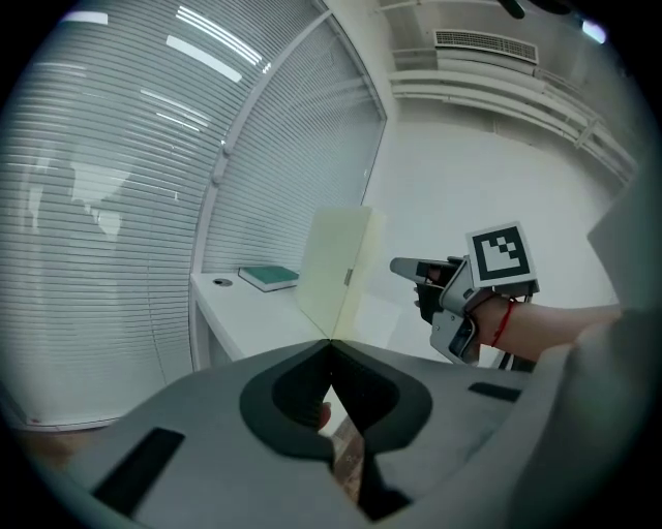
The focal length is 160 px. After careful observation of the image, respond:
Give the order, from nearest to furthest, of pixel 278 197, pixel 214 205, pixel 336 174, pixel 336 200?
pixel 214 205, pixel 278 197, pixel 336 174, pixel 336 200

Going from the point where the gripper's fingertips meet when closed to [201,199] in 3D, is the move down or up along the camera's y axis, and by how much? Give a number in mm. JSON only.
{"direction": "up", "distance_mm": 270}

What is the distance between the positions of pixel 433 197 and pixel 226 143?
1512 millimetres

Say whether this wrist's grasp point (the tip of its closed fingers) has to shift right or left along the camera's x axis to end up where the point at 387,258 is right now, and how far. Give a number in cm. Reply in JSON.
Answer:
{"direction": "right", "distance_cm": 49.7}

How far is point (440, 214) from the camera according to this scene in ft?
3.827

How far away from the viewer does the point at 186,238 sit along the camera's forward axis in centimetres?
41.4

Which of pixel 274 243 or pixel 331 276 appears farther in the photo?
pixel 274 243

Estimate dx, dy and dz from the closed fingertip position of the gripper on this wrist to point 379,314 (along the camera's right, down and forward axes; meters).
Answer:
(0.200, 0.167, 0.541)

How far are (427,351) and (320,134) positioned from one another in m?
1.784

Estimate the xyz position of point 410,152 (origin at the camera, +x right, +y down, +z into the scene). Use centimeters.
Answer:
(79.5, -113.7, 128.5)

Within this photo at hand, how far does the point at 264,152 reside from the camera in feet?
1.735

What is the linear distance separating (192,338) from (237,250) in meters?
0.418

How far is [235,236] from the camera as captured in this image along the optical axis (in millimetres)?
568

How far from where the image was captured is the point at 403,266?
206mm

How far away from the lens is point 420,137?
123.1 centimetres

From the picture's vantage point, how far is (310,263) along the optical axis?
46.6 cm

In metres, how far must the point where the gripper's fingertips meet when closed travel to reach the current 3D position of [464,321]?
0.139

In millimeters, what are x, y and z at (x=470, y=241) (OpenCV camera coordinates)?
(150, -25, 136)

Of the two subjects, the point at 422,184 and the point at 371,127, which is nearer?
the point at 371,127

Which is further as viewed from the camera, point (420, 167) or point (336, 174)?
point (420, 167)

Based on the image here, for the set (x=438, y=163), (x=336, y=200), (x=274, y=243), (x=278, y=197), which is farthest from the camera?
(x=438, y=163)

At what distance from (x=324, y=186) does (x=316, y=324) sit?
790 mm

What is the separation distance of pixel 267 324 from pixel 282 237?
519 millimetres

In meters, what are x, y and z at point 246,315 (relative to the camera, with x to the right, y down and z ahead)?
(-0.213, 0.129, 0.355)

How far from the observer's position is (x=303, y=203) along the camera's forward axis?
80.2 centimetres

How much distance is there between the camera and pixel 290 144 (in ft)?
1.966

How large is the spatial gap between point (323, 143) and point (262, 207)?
1.688 feet
